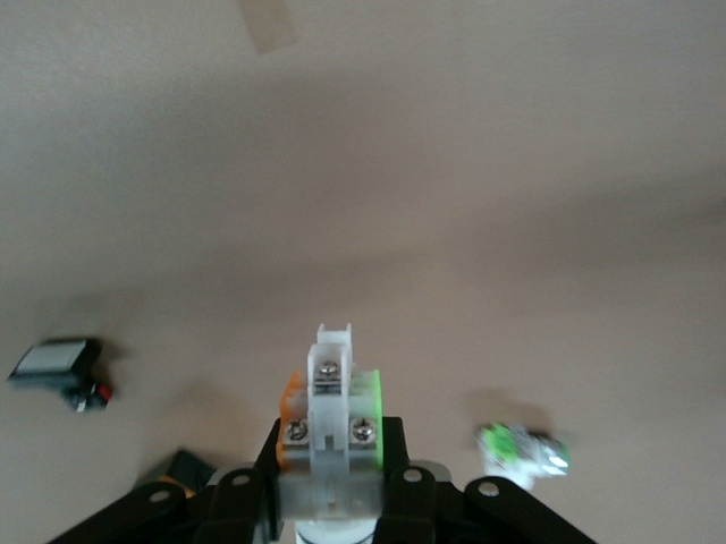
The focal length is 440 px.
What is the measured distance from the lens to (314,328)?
31.5 cm

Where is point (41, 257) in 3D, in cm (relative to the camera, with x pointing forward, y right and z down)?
(29.6, -22.1, -1.3)

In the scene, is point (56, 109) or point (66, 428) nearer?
point (56, 109)

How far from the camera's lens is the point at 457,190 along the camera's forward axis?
263 millimetres

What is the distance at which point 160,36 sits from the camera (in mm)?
228

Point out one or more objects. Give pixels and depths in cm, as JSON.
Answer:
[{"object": "white cap", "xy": [513, 468], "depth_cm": 32.9}, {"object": "greenish switch", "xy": [522, 448], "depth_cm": 33.7}]

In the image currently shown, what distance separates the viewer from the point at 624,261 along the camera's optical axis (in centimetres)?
28.2

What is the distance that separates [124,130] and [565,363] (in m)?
0.33

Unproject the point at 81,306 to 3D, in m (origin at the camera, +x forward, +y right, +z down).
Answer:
(0.315, -0.206, 0.021)

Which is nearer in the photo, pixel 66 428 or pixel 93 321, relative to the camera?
pixel 93 321

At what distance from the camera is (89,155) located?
260 millimetres

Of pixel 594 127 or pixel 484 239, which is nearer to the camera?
pixel 594 127

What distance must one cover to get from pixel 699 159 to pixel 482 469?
28.8 cm

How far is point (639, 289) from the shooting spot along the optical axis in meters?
0.29

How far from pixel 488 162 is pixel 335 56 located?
0.10 metres

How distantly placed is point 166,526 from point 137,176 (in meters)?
0.22

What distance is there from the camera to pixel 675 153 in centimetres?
24.8

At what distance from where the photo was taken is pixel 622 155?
24.9cm
